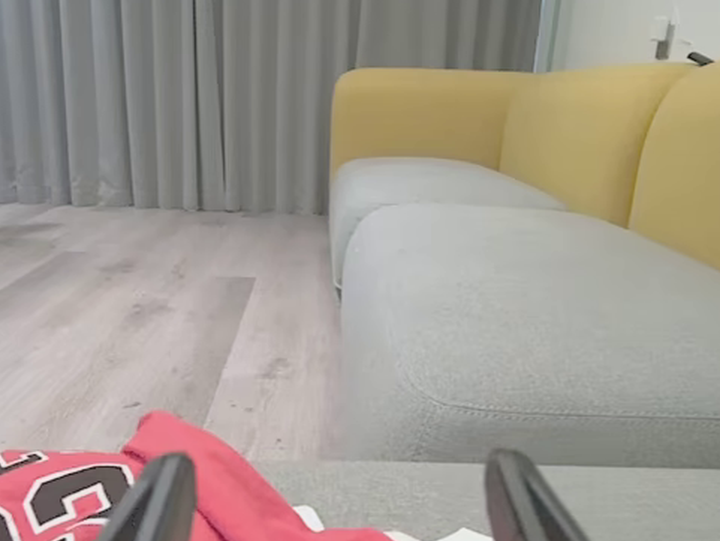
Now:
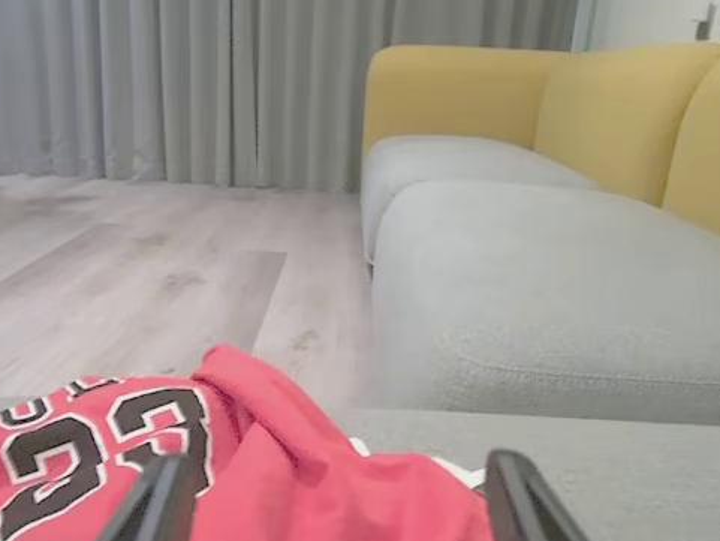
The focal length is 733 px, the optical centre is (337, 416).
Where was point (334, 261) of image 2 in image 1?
[304, 285]
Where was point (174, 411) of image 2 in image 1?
[98, 494]
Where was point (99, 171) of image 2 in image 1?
[64, 198]
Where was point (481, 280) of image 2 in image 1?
[446, 312]
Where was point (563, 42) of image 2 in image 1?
[525, 63]
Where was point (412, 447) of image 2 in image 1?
[369, 513]
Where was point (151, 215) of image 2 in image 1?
[118, 241]
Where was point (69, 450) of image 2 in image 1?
out of view
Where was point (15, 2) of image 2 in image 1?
out of view
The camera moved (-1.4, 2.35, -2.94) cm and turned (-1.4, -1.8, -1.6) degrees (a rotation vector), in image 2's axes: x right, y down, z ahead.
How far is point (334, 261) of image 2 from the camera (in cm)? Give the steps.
Match in image 1: (304, 285)
Lens distortion: small
With the camera's turn undone = (304, 285) rotated by (1.4, 1.8, 1.6) degrees = (331, 266)
Disparity in y = 266 - 261 = 5 px, too small to triangulate
Estimated depth ≈ 231.1 cm
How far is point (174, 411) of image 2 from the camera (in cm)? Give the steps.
Match in image 1: (98, 494)
Lens distortion: small
With the camera's turn undone = (98, 494) rotated by (1.4, 1.8, 1.6) degrees = (122, 469)
Disparity in y = 469 - 411 = 58 px
Pixels from centre = 469 - 416 = 53 px
Depth = (focal length * move down - pixels from centre * move ahead) / disparity = (733 * 2.35 - 53 * (-2.94)) / 58 = (1722.55 - (-155.82)) / 58 = 1878.37 / 58 = 32.4 cm
